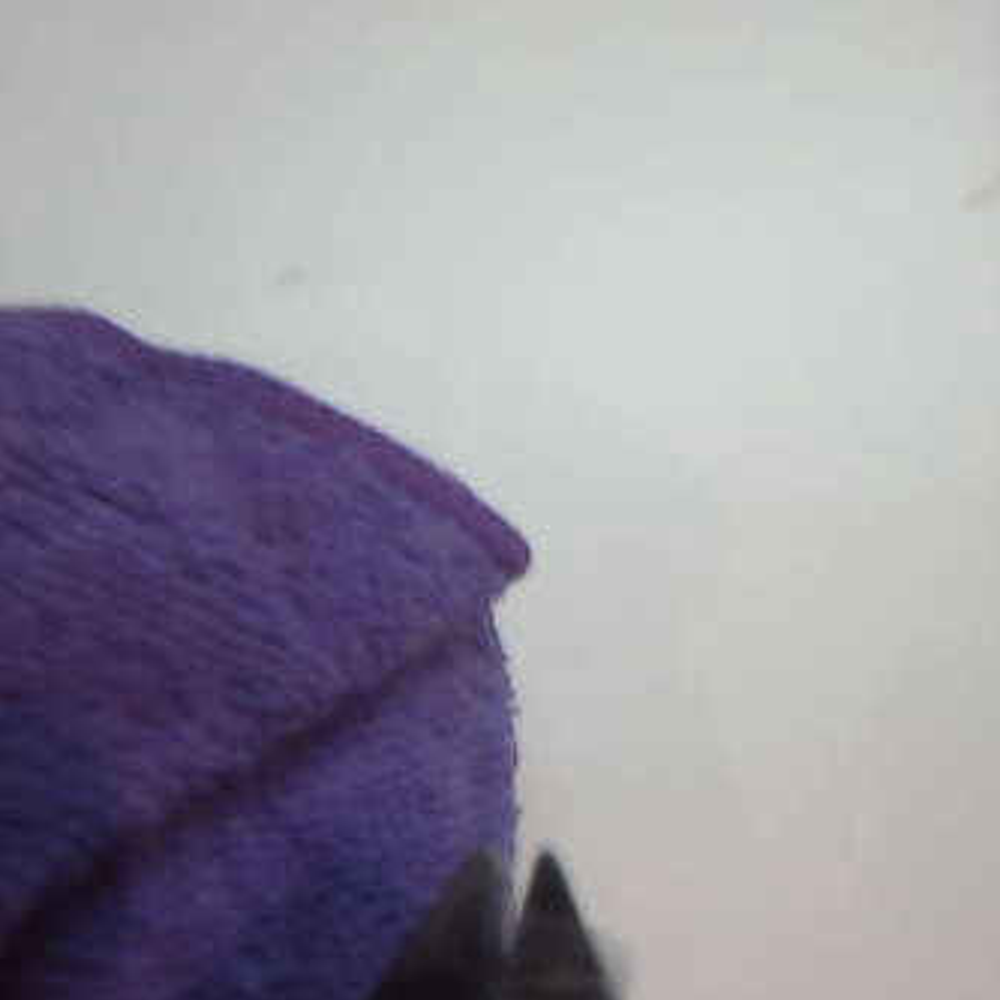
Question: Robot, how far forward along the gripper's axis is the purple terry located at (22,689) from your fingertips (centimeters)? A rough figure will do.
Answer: Roughly 3 centimeters.

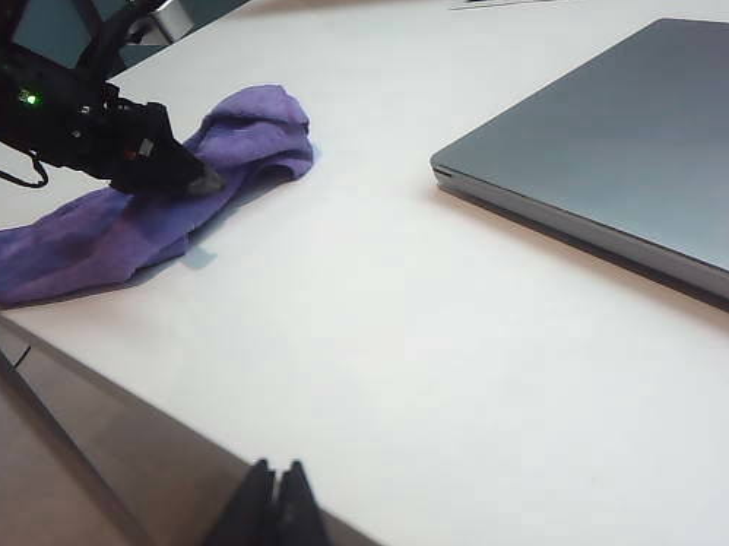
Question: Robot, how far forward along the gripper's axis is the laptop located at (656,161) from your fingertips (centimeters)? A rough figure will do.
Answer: Roughly 25 centimeters.

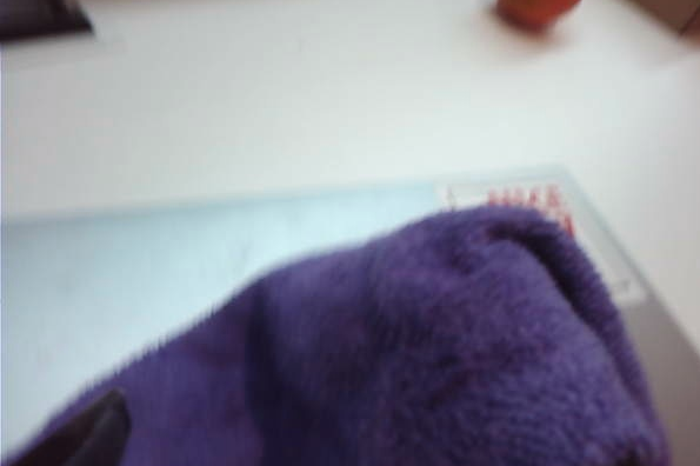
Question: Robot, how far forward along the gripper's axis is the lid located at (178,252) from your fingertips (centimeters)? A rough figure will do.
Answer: Roughly 12 centimeters.

